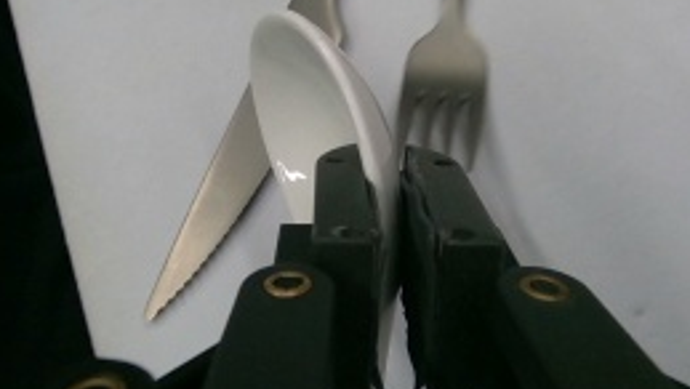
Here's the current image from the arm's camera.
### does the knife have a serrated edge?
yes, the knife's blade has a serrated edge.

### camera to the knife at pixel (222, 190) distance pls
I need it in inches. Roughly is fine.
About 6 in

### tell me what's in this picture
a black gripper is holding a shiny white dish-like object by its edge, with a metal knife and a fork lying behind it.

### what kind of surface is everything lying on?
a plain, pale flat surface

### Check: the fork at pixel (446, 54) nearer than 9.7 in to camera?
Yes

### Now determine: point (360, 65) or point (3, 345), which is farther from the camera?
Point (3, 345)

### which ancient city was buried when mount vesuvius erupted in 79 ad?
pompeii was buried by the eruption, along with nearby towns like herculaneum.

